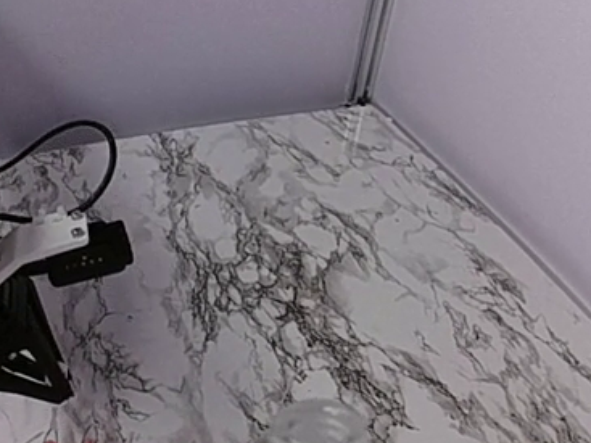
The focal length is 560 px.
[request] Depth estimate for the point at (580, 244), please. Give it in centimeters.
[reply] Maybe 60.3 centimeters.
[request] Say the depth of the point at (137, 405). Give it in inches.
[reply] Around 16.9 inches.
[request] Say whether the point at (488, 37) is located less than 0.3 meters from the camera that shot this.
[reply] no
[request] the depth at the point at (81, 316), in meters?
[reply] It's about 0.491 meters away.
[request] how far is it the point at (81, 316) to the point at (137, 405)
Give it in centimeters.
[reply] Roughly 11.3 centimeters in a straight line.
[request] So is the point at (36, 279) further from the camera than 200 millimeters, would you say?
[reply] yes
